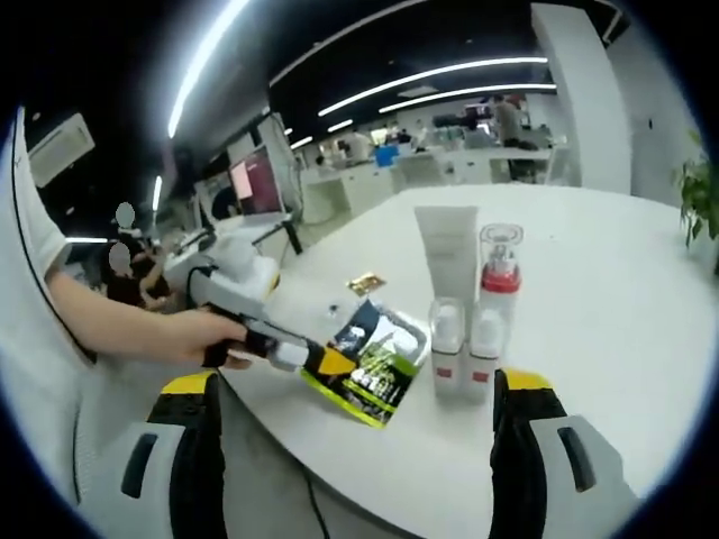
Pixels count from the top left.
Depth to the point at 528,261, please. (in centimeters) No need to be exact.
Approximately 38 centimeters.

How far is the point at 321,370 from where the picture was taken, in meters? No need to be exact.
Approximately 0.24 meters.

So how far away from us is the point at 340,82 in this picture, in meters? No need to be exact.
Approximately 3.56 meters.

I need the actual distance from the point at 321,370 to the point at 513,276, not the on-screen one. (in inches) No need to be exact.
Approximately 8 inches.

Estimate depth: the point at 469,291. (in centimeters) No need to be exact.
Approximately 22 centimeters.

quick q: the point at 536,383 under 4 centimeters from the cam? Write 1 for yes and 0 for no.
0

